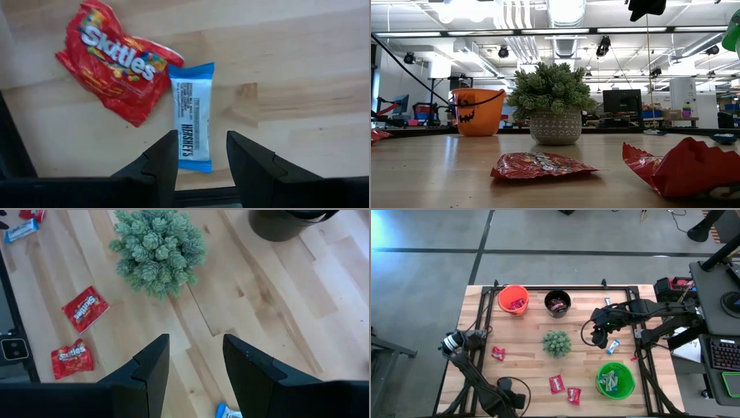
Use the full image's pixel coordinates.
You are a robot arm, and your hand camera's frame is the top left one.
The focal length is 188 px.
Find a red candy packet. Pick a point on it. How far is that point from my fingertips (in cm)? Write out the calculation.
Where the fingertips would meet: at (203, 138), depth ≈ 11.0 cm
Red candy packet: at (115, 64), depth ≈ 13.3 cm
Forward = object depth − fingertip depth = 13.3 − 11.0 = 2.3 cm
Right of the fingertips ≈ -6.1 cm
Down from the fingertips ≈ -4.9 cm
Distance = √(forward² + right² + down²) = √(2.3² + (-6.1)² + (-4.9)²) = 8.2 cm
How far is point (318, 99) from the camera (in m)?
0.148
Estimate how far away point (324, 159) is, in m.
0.165
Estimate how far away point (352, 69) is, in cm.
13.9
